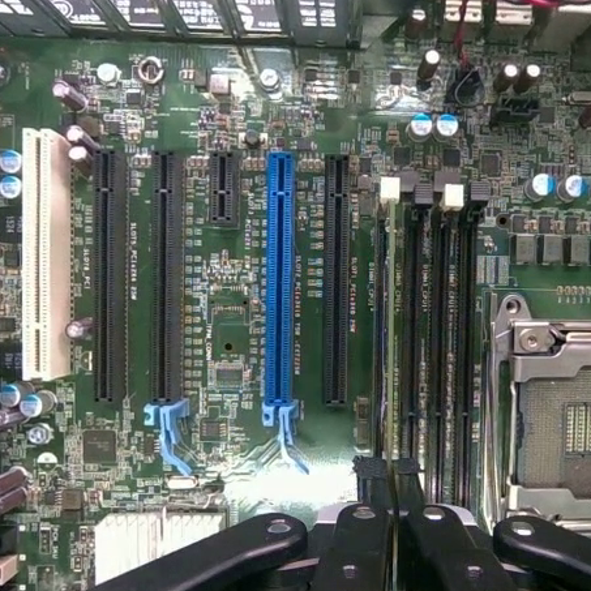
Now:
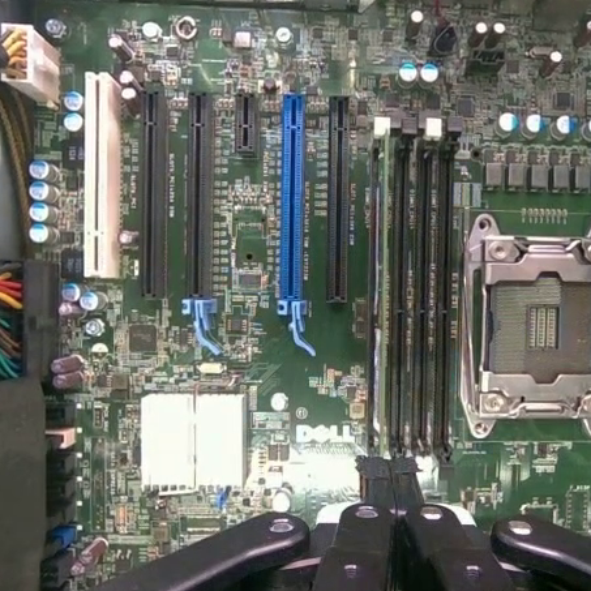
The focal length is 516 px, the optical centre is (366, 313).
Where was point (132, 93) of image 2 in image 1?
[82, 152]
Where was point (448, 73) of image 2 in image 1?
[469, 123]
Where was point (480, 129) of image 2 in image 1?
[508, 191]
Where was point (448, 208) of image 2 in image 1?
[469, 288]
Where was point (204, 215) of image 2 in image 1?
[171, 300]
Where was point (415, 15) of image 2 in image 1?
[430, 55]
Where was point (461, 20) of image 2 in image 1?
[485, 58]
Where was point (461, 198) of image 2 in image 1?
[485, 275]
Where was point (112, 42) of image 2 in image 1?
[57, 90]
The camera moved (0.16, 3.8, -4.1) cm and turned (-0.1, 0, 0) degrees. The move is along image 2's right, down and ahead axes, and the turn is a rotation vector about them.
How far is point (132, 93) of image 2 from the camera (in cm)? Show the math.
Match in image 1: (82, 152)
Lens distortion: small
With the camera's turn undone = (82, 152) rotated by (0.1, 0, 0) degrees = (82, 151)
Disparity in y = 151 - 93 = 58 px
Pixels from centre = 151 - 313 = -162 px
Depth = (focal length * move down - pixels from centre * move ahead) / disparity = (516 * 3.8 - (-162) * (-4.1)) / 58 = (1960.8 - 664.2) / 58 = 1296.6 / 58 = 22.4 cm
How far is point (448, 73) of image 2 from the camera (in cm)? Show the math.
Match in image 1: (469, 123)
Lens distortion: small
With the camera's turn undone = (469, 123) rotated by (0.1, 0, 0) degrees = (469, 122)
Disparity in y = 122 - 73 = 49 px
Pixels from centre = 122 - 313 = -191 px
Depth = (focal length * move down - pixels from centre * move ahead) / disparity = (516 * 3.8 - (-191) * (-4.1)) / 49 = (1960.8 - 783.1) / 49 = 1177.7 / 49 = 24.0 cm
